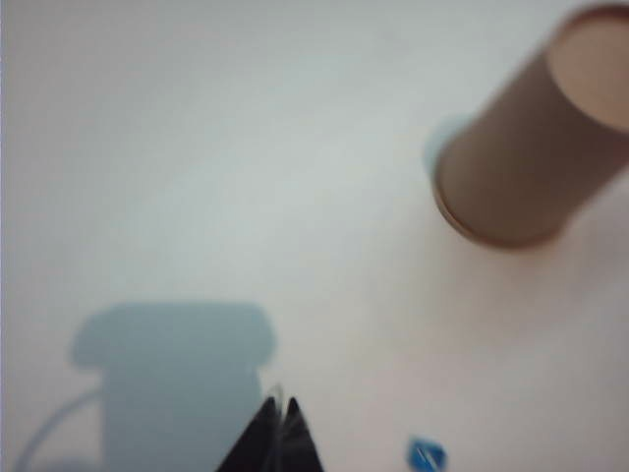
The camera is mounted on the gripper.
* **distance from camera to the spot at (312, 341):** 7.9 in.
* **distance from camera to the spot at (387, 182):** 8.9 in.
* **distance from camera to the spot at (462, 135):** 8.3 in.
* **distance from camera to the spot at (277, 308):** 8.1 in.
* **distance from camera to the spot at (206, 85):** 9.4 in.
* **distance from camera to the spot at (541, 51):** 5.8 in.
